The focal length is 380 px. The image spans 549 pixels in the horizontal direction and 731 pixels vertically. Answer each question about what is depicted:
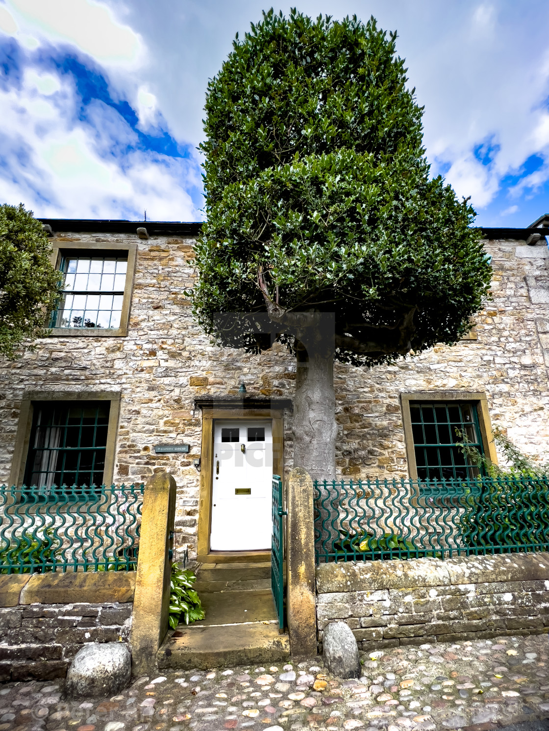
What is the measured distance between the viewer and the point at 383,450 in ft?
22.3

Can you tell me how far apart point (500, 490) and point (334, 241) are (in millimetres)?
3246

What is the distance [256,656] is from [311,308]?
11.6 ft

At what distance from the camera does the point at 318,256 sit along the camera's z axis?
13.2 ft

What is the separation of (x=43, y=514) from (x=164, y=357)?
12.2 feet

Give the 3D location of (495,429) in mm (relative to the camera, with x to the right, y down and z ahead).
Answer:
(4063, 1173, 7066)

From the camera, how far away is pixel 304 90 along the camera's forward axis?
454 cm

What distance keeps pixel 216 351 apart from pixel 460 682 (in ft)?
18.0

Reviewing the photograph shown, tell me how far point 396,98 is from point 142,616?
20.1 feet

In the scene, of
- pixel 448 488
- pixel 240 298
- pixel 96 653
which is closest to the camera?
pixel 96 653

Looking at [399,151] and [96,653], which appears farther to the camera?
[399,151]

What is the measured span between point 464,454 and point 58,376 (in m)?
7.36

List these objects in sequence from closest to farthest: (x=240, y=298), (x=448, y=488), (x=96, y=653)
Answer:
(x=96, y=653), (x=448, y=488), (x=240, y=298)

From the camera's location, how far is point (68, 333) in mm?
6891

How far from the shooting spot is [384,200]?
14.0 feet

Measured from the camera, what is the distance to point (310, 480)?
3.69 m

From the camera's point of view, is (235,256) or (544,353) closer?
(235,256)

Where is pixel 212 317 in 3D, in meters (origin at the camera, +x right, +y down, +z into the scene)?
(-0.85, -0.66, 5.25)

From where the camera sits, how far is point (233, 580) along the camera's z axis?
17.1ft

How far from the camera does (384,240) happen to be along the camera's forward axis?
13.2 ft

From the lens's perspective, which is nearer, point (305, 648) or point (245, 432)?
point (305, 648)

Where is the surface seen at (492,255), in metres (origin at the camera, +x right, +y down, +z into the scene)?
(4.49, -2.27, 7.92)

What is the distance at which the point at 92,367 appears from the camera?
267 inches
